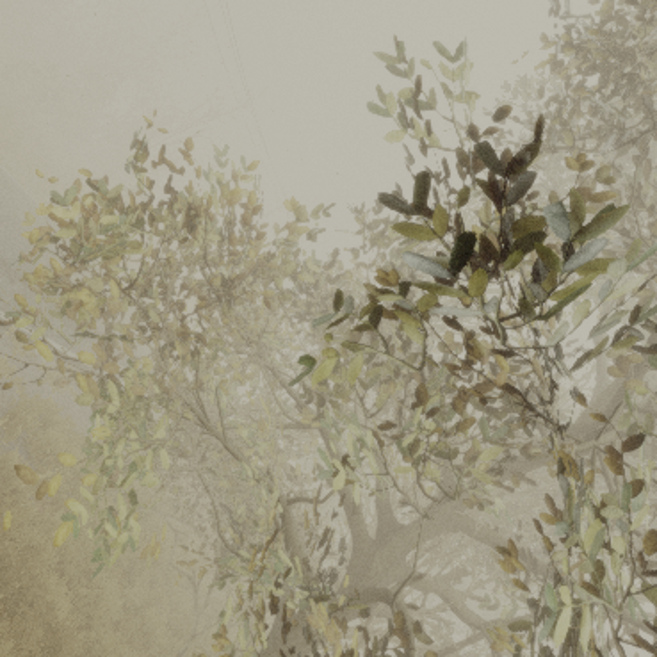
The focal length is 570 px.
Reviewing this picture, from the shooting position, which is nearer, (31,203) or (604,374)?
(604,374)

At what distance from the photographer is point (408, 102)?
134 inches

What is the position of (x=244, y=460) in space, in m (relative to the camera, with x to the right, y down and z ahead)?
(-0.89, 1.38, 6.40)

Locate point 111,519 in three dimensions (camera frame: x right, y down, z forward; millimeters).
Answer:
(-1661, 1433, 4644)

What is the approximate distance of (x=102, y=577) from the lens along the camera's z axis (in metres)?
8.88

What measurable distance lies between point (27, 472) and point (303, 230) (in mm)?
3269

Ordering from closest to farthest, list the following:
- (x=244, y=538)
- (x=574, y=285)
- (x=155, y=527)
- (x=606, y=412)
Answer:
(x=574, y=285)
(x=606, y=412)
(x=244, y=538)
(x=155, y=527)

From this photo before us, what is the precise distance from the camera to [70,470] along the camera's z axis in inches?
403

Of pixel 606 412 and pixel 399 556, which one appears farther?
pixel 399 556

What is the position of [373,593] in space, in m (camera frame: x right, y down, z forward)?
(0.54, 3.02, 6.94)

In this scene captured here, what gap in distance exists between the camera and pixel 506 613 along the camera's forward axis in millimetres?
7865

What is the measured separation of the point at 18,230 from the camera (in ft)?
47.8

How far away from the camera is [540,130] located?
1.62m

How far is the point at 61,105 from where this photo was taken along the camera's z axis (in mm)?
31698

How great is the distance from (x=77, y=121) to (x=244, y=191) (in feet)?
108

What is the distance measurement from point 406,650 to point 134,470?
3.02 m

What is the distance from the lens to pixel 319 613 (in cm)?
458

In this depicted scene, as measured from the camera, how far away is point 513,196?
6.61 feet

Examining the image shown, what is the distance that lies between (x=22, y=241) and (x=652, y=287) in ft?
45.8

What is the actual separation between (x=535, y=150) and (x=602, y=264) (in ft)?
1.71

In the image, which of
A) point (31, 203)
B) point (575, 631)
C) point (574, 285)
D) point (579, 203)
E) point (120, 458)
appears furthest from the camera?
point (31, 203)

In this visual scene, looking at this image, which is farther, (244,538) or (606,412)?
(244,538)
